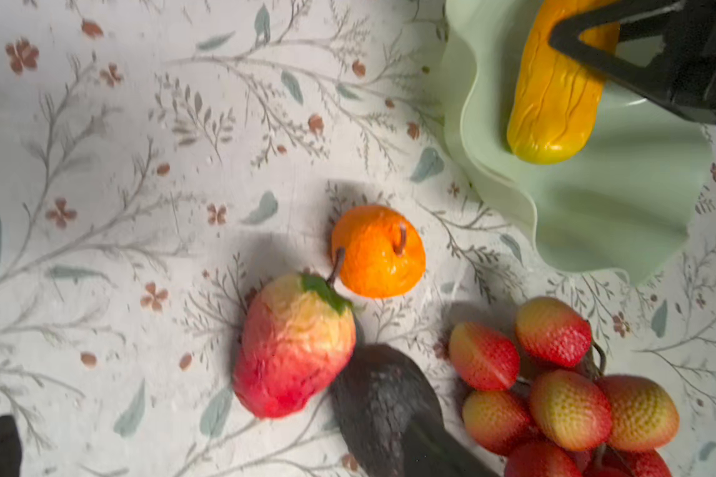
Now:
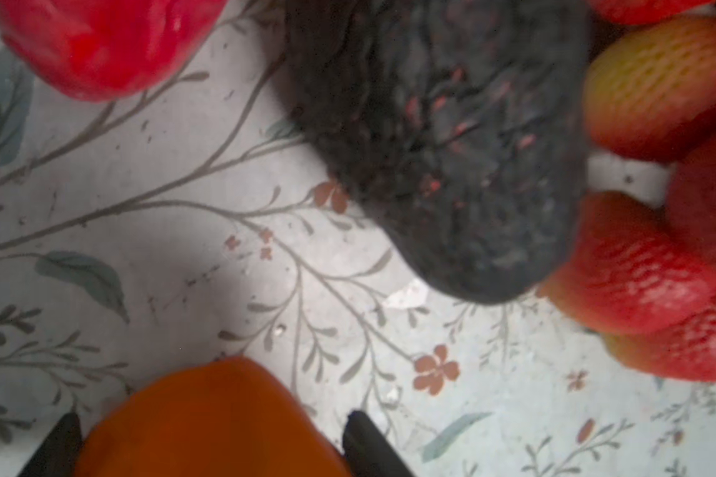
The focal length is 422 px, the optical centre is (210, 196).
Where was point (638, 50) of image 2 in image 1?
[480, 403]
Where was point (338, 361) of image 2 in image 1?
out of view
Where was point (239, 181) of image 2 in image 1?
[309, 451]
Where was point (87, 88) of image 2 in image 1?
[267, 418]
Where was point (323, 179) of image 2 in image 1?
[346, 452]
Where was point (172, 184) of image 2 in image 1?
[280, 451]
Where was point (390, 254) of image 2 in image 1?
out of view
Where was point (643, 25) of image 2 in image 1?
[481, 391]
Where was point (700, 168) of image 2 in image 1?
[510, 467]
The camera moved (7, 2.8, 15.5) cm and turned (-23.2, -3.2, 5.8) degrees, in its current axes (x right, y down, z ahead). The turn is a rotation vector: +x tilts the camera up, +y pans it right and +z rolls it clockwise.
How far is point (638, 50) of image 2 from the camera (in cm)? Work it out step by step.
In image 1: (480, 403)
Lens distortion: small, but non-square pixels can throw off triangulation
Depth by eye ≈ 11.0 cm
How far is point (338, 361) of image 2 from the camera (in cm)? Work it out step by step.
In image 1: out of view, so can't triangulate
Depth by eye ≈ 13.1 cm
